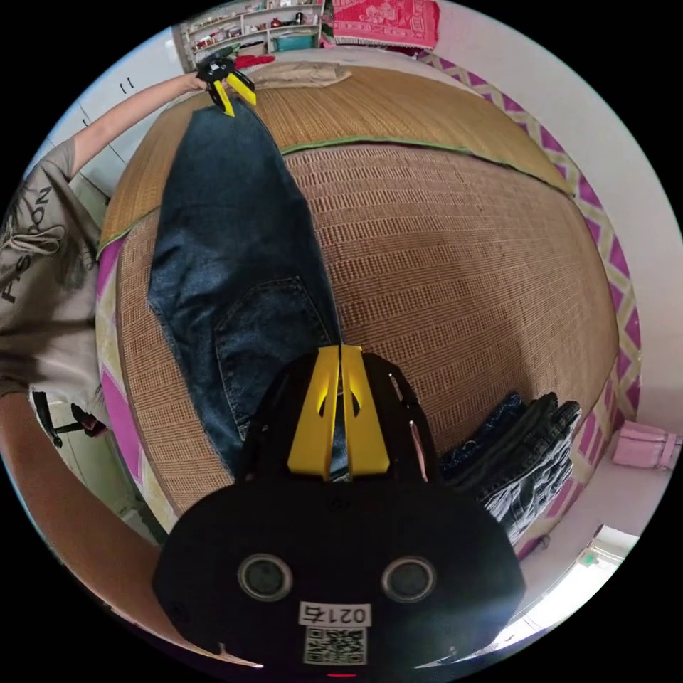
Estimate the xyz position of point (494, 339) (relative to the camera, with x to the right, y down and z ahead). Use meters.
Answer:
(0.269, -0.014, 0.301)

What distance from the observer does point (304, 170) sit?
274 millimetres

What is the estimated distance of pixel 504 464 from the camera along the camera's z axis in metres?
0.197

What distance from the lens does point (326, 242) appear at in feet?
0.895

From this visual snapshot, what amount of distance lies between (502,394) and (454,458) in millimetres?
155

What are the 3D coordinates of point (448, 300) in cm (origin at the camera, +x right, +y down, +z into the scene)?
(16.8, -7.3, 29.3)

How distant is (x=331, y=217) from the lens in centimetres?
27.6

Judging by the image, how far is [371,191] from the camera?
28.6 cm

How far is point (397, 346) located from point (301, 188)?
11.79 inches

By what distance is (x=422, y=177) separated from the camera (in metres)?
0.302

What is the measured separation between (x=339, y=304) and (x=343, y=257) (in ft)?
0.229

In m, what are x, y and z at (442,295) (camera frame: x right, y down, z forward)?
(0.157, -0.081, 0.292)

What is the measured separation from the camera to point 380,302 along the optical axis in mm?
280

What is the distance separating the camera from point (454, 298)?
29.4 centimetres

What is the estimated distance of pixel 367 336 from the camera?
0.903 feet

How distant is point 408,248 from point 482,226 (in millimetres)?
209

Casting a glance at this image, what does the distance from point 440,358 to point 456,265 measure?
163 millimetres

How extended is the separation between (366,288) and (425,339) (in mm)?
114
